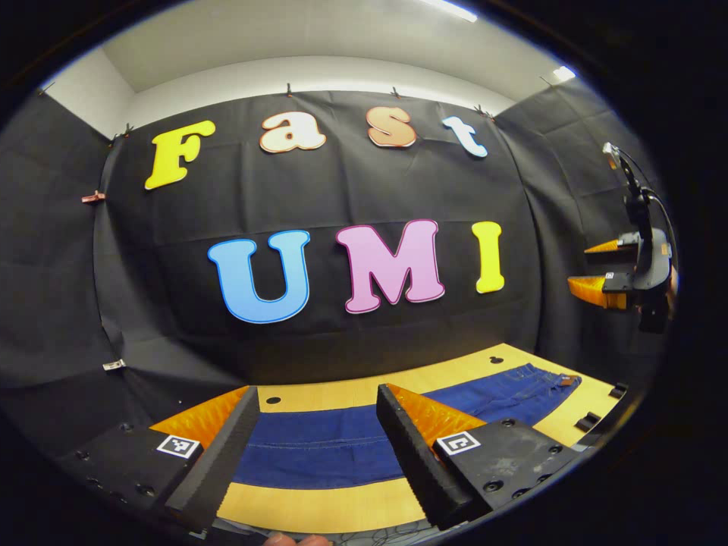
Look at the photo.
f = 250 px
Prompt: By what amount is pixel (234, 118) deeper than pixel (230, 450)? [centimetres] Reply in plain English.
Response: The front-to-back separation from pixel (230, 450) back to pixel (234, 118) is 52.3 centimetres.

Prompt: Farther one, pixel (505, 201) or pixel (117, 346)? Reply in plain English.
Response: Given pixel (505, 201) and pixel (117, 346), the farther one from the lens is pixel (505, 201).

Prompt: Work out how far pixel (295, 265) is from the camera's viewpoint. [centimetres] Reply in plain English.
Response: The z-distance from the camera to pixel (295, 265) is 67.4 centimetres.

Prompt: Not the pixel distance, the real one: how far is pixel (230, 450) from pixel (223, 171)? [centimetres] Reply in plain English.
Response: A string stretched from pixel (230, 450) to pixel (223, 171) would measure 78.8 centimetres.

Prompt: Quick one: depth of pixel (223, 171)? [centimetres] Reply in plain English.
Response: From where the picture was taken, pixel (223, 171) is about 59.6 centimetres away.

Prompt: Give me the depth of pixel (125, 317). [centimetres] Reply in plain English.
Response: The distance between the lens and pixel (125, 317) is 49.7 centimetres.

